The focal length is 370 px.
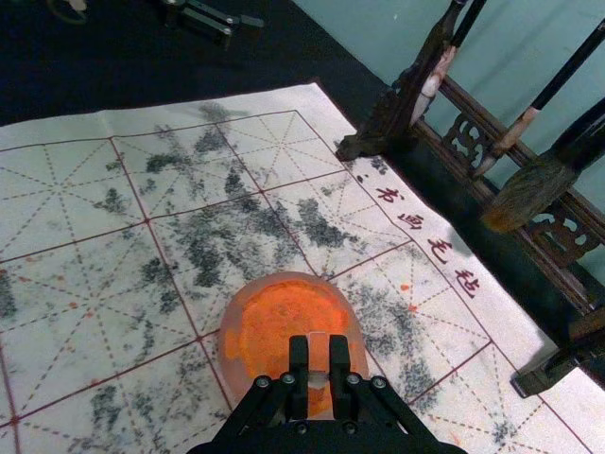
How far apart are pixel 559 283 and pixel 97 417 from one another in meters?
0.309

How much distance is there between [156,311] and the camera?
23.9 centimetres

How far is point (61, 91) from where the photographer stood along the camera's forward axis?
342mm

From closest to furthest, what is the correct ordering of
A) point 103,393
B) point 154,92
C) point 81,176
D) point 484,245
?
1. point 103,393
2. point 81,176
3. point 484,245
4. point 154,92

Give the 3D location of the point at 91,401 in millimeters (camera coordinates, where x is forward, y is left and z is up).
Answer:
(200, 114, -95)

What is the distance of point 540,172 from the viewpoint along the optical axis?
236mm

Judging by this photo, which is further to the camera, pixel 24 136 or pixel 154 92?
pixel 154 92

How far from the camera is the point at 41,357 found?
207 mm

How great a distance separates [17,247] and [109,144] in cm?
11.5

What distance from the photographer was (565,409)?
261 millimetres

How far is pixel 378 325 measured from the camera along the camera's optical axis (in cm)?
26.8

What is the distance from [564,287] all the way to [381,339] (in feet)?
0.448

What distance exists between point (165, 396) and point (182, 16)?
254mm

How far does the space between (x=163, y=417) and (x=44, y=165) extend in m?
0.212

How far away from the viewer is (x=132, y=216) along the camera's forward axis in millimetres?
278

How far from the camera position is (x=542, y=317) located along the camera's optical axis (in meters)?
0.309

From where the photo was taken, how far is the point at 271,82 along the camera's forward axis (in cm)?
44.0

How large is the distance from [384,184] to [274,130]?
12.4 cm

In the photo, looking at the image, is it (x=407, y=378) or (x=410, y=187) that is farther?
(x=410, y=187)

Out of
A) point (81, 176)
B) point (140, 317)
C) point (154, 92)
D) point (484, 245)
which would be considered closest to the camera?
point (140, 317)

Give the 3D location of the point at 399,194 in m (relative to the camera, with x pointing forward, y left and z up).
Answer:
(0.367, -0.098, 0.032)

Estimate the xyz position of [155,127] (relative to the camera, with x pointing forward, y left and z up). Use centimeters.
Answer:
(34.4, 13.4, 9.3)

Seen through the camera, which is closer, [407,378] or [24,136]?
[407,378]
